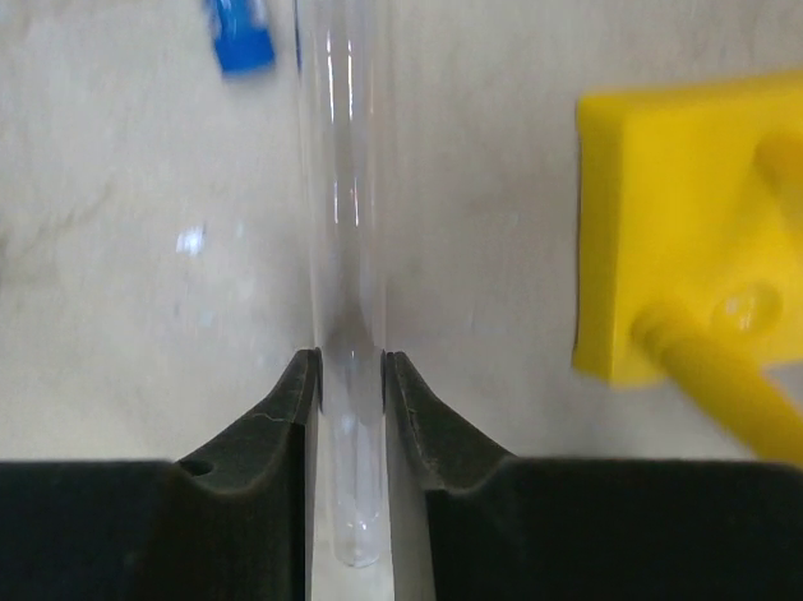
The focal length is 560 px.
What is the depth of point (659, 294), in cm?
13.7
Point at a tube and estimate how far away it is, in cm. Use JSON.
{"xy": [338, 13], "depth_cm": 12.1}
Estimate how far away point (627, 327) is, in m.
0.141
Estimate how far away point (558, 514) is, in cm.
3.2
